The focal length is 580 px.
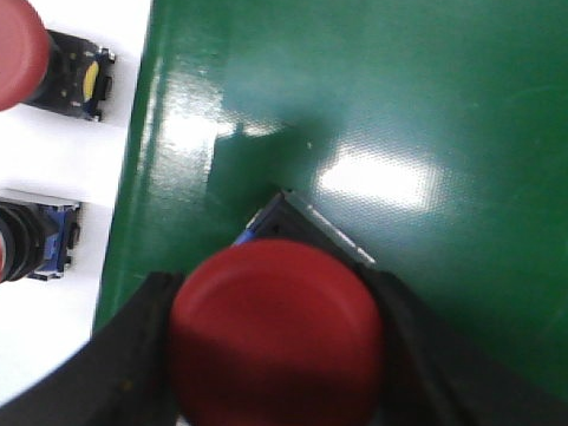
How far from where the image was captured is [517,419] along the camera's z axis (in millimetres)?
71

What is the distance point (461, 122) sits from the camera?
0.560 feet

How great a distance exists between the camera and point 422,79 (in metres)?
0.169

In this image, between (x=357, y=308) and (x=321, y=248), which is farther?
(x=321, y=248)

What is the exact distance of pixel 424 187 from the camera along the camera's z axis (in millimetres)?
173

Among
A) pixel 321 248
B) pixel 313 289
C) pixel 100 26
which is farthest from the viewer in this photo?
pixel 100 26

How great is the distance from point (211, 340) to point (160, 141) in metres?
0.086

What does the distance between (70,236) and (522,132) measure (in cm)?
17.1

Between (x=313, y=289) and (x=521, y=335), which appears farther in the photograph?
(x=521, y=335)

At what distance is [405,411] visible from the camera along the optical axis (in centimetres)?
9.4

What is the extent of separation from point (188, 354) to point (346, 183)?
3.37 inches

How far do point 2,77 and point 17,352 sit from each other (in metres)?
0.133

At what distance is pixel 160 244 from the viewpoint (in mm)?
173

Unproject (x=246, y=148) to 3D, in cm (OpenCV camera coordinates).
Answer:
(-1.1, -1.9, 17.1)

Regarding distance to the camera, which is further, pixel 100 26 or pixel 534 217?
pixel 100 26

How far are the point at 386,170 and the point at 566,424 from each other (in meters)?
0.108

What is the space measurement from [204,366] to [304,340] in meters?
0.018

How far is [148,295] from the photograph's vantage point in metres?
0.110

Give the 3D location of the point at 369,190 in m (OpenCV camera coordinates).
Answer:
(0.025, -0.007, 0.173)

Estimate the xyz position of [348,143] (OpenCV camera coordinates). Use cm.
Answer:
(1.9, -2.1, 17.1)

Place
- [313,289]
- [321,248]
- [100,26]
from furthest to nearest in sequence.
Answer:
[100,26] > [321,248] > [313,289]

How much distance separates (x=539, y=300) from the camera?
17.6 cm

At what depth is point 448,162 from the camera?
172 mm
